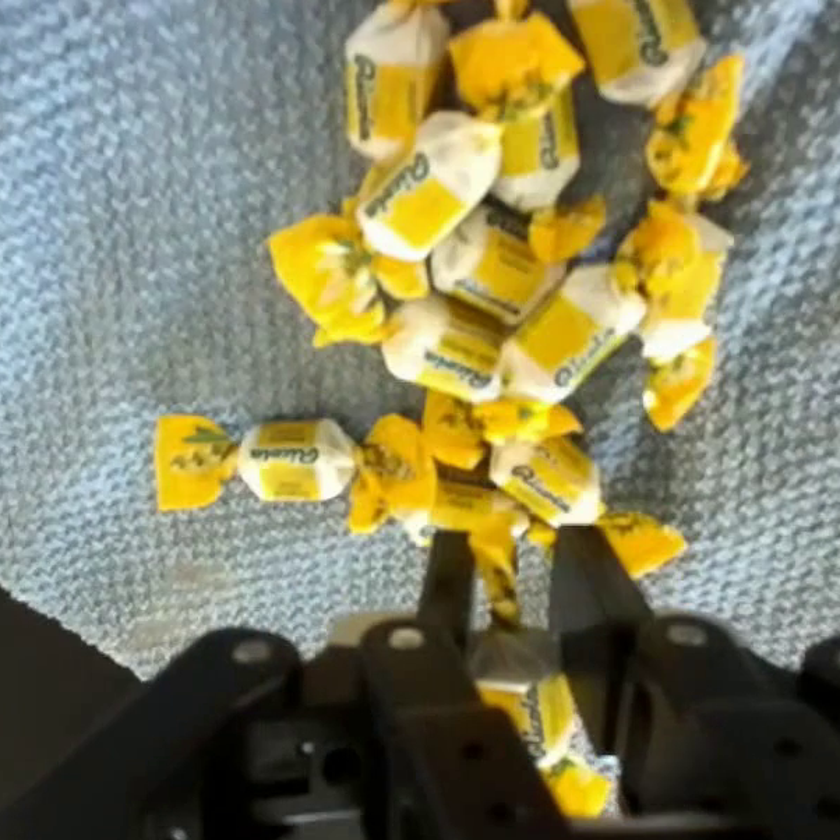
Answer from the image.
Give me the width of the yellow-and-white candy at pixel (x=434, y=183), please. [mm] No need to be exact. 14 millimetres
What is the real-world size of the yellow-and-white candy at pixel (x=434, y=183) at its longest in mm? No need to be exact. 27 millimetres
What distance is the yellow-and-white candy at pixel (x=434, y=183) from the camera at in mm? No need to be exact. 164 millimetres
